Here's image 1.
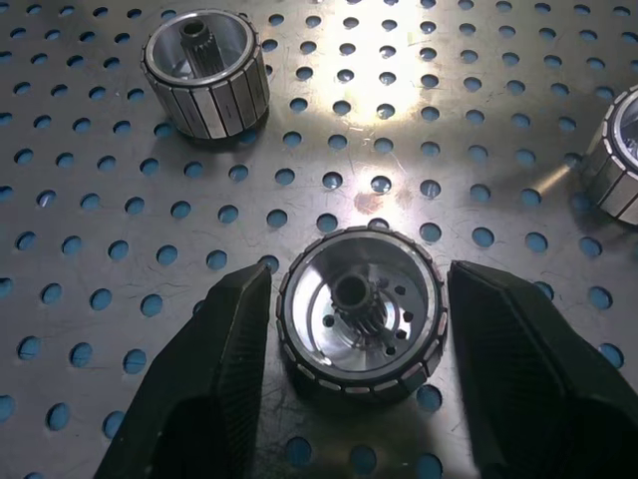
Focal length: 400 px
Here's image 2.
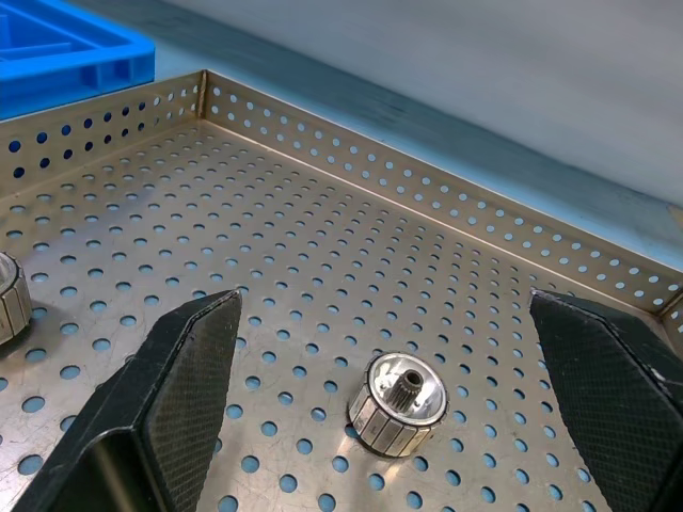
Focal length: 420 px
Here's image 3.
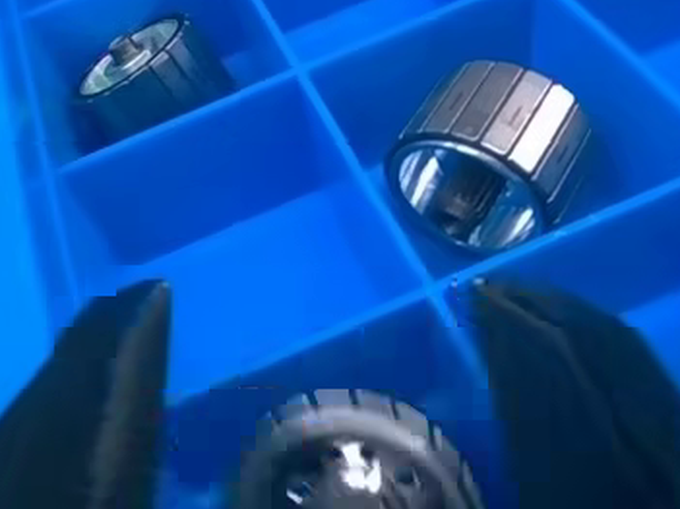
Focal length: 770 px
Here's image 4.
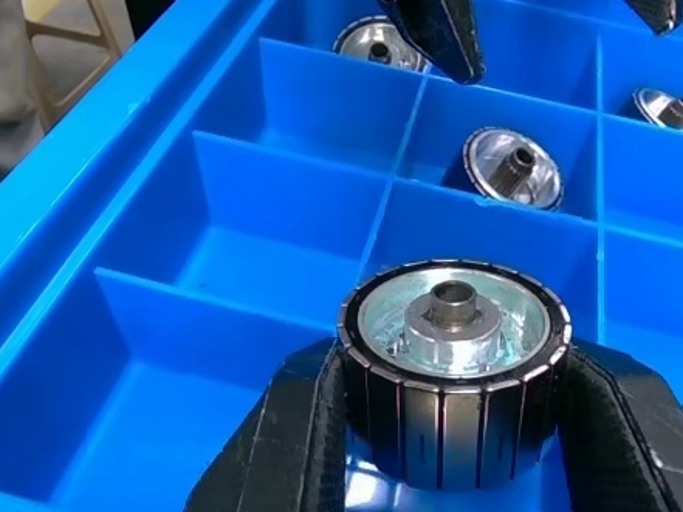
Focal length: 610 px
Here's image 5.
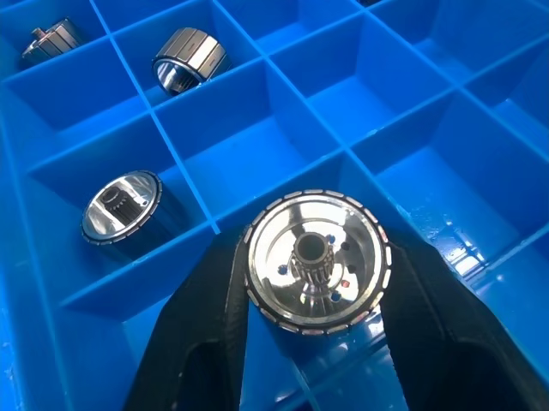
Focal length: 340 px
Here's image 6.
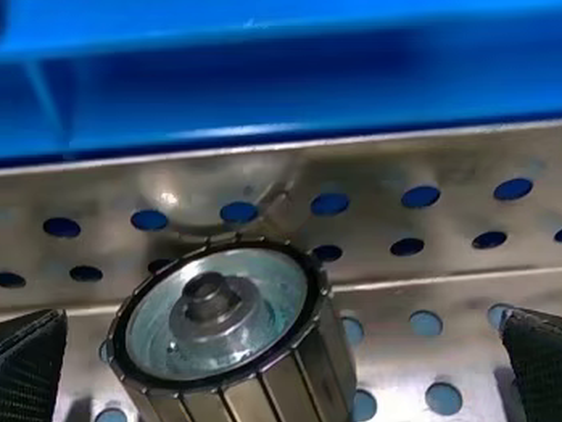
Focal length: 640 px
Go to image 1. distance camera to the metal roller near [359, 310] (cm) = 8.5
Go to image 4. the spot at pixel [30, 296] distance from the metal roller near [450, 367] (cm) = 7.9
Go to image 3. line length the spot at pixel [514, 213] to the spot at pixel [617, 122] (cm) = 2.7
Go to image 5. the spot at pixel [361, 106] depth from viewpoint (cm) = 16.5
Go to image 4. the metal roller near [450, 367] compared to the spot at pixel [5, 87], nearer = metal roller near [450, 367]
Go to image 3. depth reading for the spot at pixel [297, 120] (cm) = 15.6
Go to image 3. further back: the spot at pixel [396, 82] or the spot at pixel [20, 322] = spot at pixel [396, 82]
